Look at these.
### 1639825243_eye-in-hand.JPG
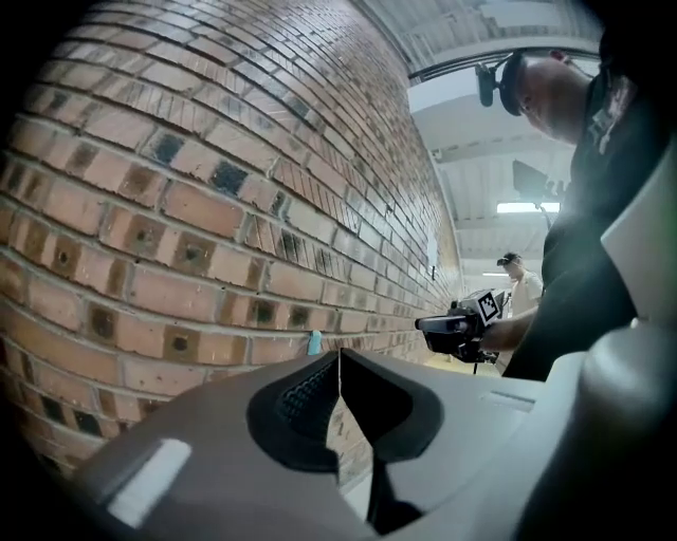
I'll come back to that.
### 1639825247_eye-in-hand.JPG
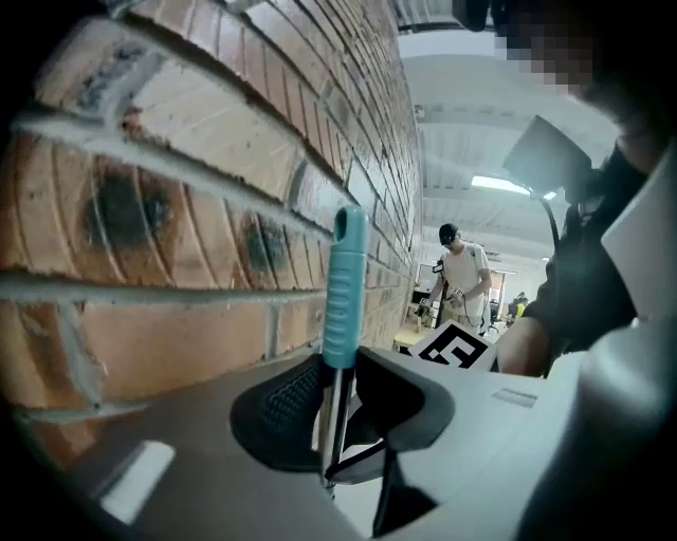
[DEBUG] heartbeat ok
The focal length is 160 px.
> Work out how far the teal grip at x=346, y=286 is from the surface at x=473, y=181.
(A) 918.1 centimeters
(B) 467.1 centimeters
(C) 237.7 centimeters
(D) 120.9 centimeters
(C) 237.7 centimeters
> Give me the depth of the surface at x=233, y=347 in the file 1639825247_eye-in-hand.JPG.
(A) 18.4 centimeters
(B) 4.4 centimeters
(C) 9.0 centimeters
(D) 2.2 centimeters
(C) 9.0 centimeters
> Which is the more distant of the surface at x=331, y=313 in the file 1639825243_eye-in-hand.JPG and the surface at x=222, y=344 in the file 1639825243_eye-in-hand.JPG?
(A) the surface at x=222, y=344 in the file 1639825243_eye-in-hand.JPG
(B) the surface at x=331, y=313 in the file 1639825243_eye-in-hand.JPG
(B) the surface at x=331, y=313 in the file 1639825243_eye-in-hand.JPG
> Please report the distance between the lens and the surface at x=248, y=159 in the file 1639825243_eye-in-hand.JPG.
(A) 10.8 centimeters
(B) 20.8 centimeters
(B) 20.8 centimeters
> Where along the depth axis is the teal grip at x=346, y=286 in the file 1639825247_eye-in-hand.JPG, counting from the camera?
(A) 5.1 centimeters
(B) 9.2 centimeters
(B) 9.2 centimeters
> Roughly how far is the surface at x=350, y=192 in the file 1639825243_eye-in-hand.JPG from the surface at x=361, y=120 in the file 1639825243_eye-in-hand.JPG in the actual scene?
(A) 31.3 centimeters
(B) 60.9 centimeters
(A) 31.3 centimeters
